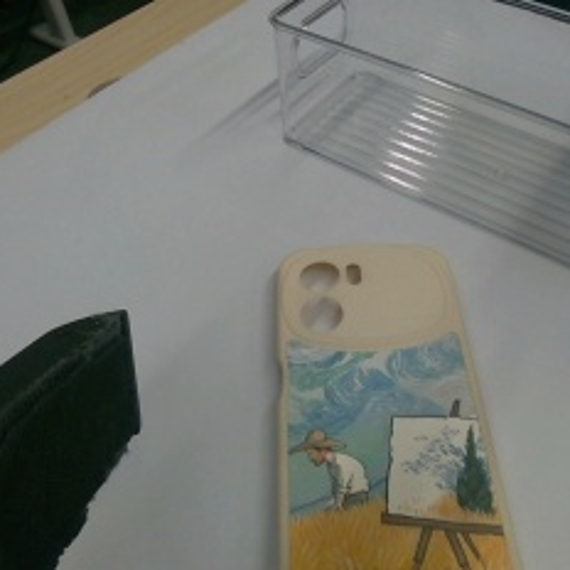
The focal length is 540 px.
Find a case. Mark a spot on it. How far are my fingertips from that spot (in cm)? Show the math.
Where the fingertips would meet: at (394, 330), depth ≈ 11.4 cm
Case: at (382, 416), depth ≈ 20.5 cm
Forward = object depth - fingertip depth = 20.5 - 11.4 = 9.1 cm
Right of the fingertips ≈ 0.3 cm
Down from the fingertips ≈ 3.9 cm
Distance = √(forward² + right² + down²) = √(9.1² + 0.3² + 3.9²) = 9.9 cm
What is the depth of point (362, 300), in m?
0.238
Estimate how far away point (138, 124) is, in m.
0.326
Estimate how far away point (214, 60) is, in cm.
37.2
